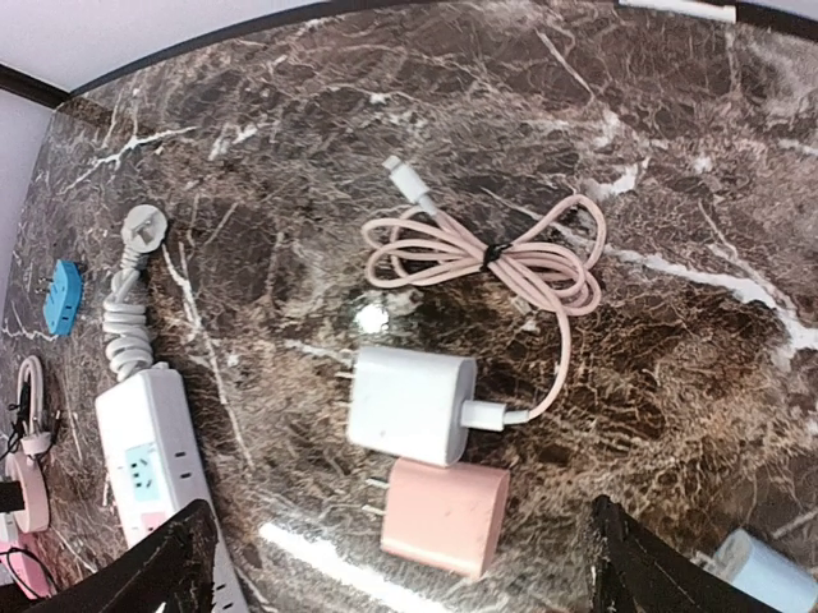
> Say the depth of the plug at pixel 413,408.
15.8 centimeters
> How far to the side of the end effector does the plug at pixel 413,408 lie?
0.5 centimeters to the right
